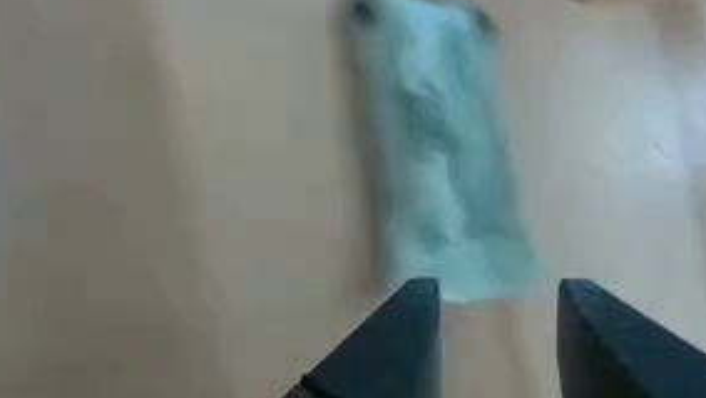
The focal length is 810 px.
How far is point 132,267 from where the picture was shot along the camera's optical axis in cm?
12.6

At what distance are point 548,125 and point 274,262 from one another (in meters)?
0.07

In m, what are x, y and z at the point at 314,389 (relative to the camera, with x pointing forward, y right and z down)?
(0.075, -0.003, 0.017)

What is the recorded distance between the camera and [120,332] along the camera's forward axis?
0.408ft

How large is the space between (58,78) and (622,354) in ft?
0.30

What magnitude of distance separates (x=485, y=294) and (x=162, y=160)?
6.0 centimetres

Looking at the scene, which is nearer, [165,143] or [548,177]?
[165,143]

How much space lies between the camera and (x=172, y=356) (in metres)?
0.13

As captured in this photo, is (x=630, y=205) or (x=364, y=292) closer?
(x=364, y=292)

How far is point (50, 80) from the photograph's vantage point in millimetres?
125

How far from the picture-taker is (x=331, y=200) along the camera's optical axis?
0.14m

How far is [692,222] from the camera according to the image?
17.8 centimetres

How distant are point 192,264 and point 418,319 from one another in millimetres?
50

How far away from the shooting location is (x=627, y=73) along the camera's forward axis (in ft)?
0.57

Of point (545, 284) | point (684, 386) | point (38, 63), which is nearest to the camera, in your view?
point (684, 386)

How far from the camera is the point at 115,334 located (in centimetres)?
12.4

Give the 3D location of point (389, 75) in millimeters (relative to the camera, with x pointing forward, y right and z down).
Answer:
(143, 7, -22)

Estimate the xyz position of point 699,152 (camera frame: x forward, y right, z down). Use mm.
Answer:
(182, 81, -11)

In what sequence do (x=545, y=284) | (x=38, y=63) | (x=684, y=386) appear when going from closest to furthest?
(x=684, y=386) → (x=38, y=63) → (x=545, y=284)

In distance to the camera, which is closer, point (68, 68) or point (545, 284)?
point (68, 68)

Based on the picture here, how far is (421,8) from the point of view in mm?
148

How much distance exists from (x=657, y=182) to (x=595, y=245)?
0.02m

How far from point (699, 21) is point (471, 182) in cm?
8.6
